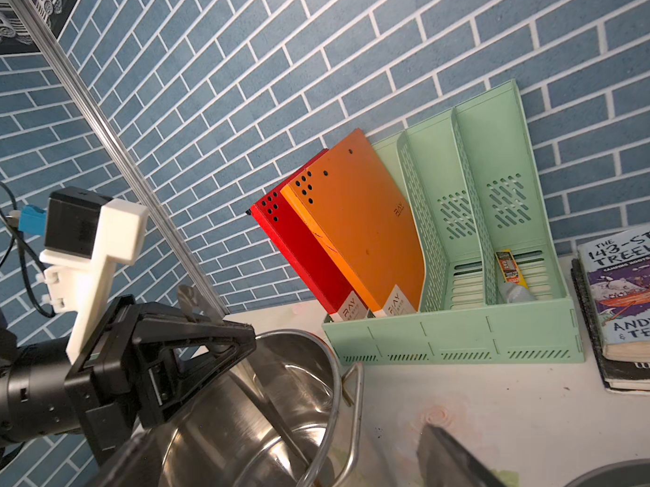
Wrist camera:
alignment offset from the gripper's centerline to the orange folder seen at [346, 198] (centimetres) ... 9.6 to the right, then 4.4 down
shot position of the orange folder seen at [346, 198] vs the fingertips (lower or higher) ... higher
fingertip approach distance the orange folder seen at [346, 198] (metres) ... 0.405
